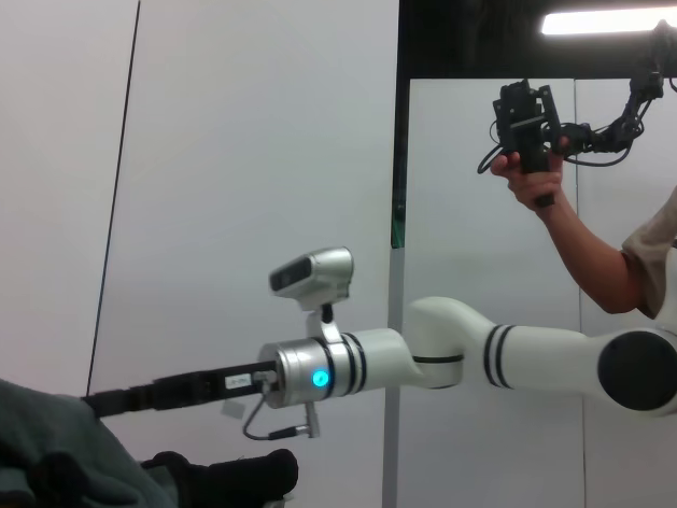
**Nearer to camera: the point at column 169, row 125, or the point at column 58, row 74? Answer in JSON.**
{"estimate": "point at column 58, row 74"}

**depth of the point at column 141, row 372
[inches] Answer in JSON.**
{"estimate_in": 33.8}

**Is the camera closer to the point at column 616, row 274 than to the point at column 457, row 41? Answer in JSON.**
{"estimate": true}

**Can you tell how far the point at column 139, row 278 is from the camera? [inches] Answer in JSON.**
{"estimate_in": 35.0}

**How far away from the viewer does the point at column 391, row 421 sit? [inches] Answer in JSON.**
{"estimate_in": 57.7}

